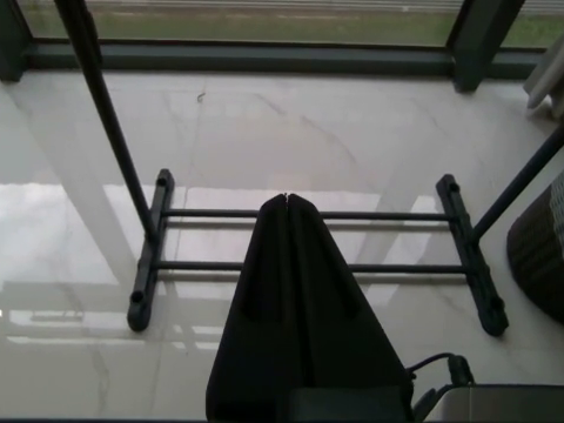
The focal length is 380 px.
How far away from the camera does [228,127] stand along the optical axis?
111.5 cm

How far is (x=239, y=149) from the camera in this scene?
1062 mm

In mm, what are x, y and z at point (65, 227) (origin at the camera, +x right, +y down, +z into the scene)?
(-512, 38, 859)

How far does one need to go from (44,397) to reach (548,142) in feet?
3.18

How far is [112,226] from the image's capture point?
87.4cm

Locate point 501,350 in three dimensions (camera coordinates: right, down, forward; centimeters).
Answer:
(42.7, 27.4, 78.1)

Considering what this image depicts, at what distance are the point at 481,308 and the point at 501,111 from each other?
28.99 inches

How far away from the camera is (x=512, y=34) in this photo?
132.1 centimetres

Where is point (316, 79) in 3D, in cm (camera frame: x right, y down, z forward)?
(11.1, -43.8, 128.3)

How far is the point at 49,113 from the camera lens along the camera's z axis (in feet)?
3.60

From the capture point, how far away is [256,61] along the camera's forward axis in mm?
1254

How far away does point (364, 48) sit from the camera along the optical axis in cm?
131.4

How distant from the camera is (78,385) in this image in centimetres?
66.1

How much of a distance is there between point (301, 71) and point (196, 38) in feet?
1.22

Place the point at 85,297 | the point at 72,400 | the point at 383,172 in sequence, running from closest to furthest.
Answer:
the point at 72,400
the point at 85,297
the point at 383,172

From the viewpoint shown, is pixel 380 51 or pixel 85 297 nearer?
pixel 85 297

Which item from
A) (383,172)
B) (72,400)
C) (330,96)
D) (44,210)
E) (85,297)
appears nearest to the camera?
(72,400)

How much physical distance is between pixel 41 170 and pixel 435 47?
4.242ft

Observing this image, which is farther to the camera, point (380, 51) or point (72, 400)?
point (380, 51)

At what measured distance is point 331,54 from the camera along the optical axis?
1.28 metres

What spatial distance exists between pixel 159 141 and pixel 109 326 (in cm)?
53.5

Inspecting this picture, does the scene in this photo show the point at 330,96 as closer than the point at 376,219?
No

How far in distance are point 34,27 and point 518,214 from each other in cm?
155.9
